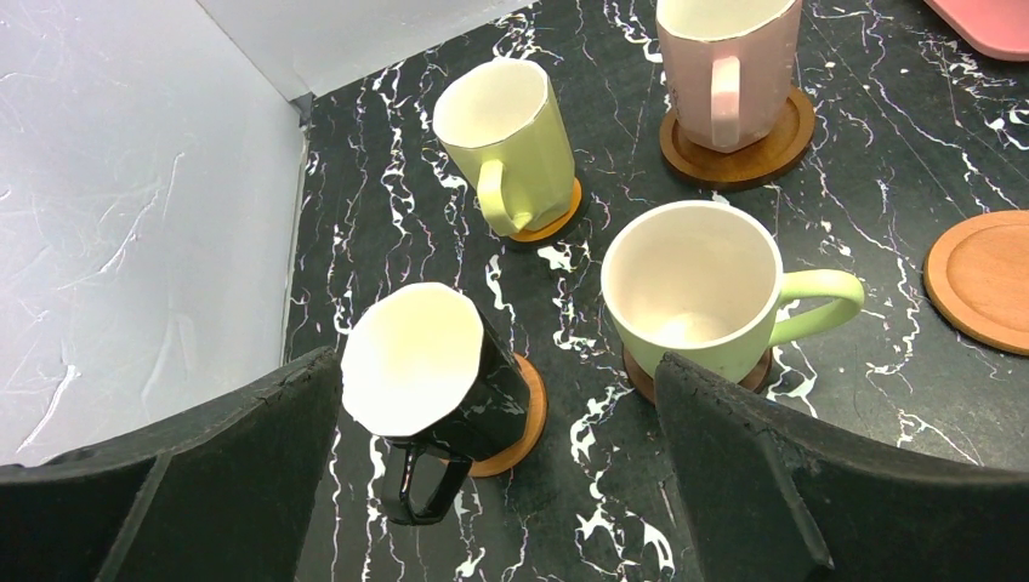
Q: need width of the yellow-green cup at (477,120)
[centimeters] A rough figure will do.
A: 7 centimeters
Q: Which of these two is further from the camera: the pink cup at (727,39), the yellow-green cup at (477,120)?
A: The yellow-green cup
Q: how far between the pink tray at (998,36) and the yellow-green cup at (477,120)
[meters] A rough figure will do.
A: 0.36 meters
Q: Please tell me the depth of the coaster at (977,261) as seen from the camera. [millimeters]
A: 296 millimeters
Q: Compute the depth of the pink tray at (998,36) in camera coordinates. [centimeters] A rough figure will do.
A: 36 centimeters
